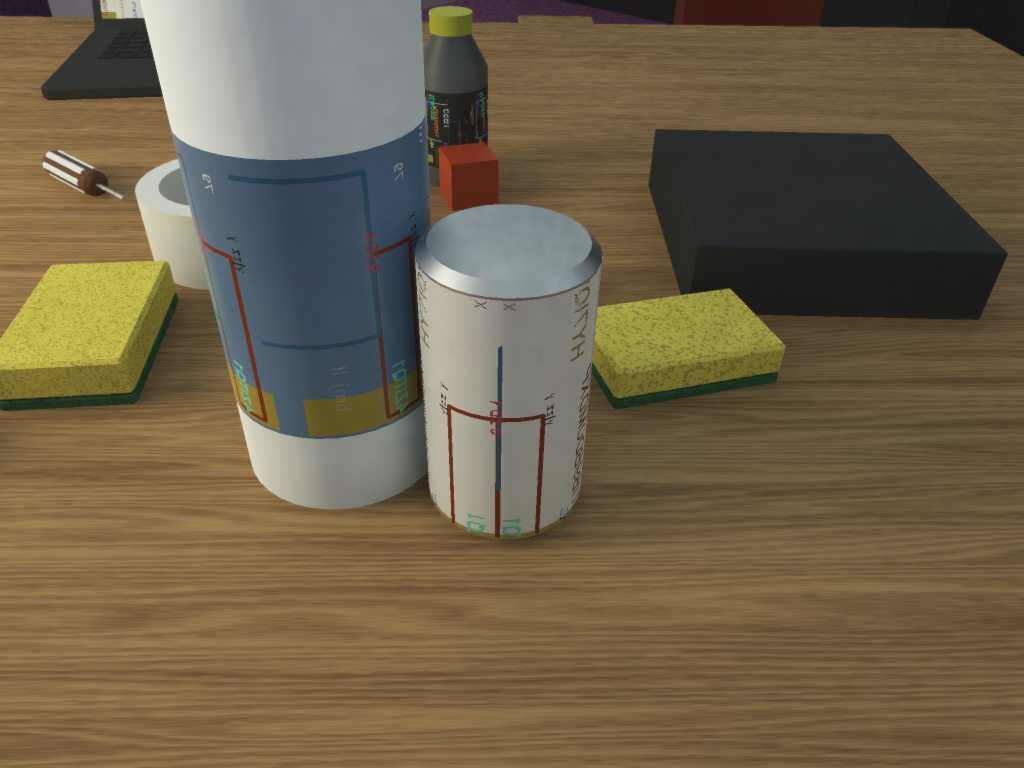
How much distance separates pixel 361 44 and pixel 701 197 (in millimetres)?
305

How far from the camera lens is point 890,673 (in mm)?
287

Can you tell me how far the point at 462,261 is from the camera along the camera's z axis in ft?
0.88

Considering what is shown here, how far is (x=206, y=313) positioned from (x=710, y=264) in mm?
290

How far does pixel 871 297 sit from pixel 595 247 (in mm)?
257

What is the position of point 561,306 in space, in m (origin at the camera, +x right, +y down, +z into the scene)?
(0.016, -0.026, 0.267)

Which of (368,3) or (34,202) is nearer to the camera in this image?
(368,3)

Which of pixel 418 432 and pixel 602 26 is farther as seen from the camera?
pixel 602 26

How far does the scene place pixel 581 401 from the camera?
30.5 centimetres

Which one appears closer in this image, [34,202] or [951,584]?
[951,584]

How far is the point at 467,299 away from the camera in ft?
0.86

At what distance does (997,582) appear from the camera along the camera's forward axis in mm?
320

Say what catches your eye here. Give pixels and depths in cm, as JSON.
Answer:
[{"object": "box", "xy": [818, 226], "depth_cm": 47.0}]

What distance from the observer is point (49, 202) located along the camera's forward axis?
1.900 ft

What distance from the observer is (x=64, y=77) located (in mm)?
769

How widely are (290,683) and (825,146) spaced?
0.50 m

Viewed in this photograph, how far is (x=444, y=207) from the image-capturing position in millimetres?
585

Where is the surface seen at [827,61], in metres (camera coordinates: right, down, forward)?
(0.353, -0.361, 0.903)
